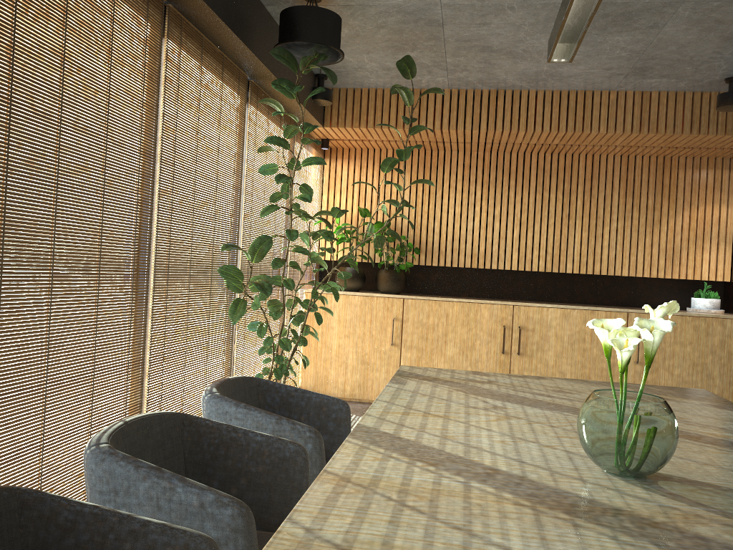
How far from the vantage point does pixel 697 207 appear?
7.42 meters

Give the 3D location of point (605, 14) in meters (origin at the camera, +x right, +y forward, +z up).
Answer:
(1.75, 4.66, 1.91)

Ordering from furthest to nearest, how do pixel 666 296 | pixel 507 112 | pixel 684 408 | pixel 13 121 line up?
pixel 666 296 > pixel 507 112 > pixel 684 408 > pixel 13 121

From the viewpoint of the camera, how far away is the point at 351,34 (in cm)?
533

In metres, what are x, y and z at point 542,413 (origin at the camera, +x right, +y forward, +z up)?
(0.78, 2.81, -0.61)

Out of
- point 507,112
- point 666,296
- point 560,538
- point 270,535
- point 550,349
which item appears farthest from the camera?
point 666,296

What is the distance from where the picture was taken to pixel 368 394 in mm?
7358

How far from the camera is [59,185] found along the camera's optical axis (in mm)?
2929

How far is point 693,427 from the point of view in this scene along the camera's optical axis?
269cm

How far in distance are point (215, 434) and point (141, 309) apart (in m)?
1.53

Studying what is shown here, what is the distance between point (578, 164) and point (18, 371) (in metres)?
6.75

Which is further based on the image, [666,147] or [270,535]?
[666,147]

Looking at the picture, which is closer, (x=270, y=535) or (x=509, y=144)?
(x=270, y=535)

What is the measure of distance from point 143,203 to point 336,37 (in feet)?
6.08

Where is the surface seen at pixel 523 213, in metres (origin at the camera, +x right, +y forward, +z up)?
(1.90, 7.69, 0.75)

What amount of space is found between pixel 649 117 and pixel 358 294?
11.8 feet

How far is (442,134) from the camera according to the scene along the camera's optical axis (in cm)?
739

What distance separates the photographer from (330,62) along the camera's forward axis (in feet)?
15.5

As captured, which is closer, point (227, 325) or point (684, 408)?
point (684, 408)

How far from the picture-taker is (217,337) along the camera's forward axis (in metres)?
5.26

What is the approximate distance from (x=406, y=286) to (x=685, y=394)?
4.76m

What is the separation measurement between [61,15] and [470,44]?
3473 millimetres

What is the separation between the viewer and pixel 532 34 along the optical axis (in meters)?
5.09
